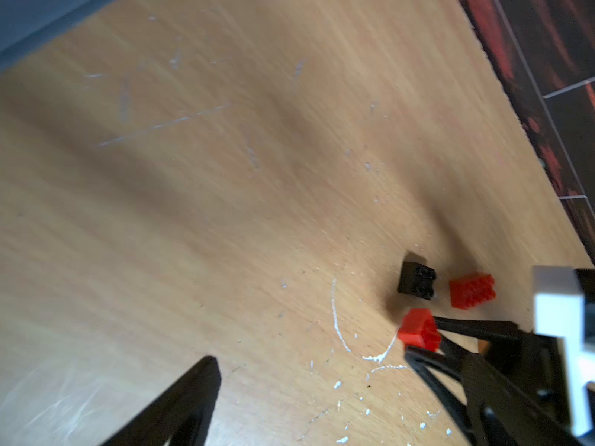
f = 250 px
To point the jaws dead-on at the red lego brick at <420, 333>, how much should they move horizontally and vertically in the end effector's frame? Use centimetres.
7.0cm to the right / 8.0cm down
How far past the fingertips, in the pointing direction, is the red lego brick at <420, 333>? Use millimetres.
Approx. 85mm
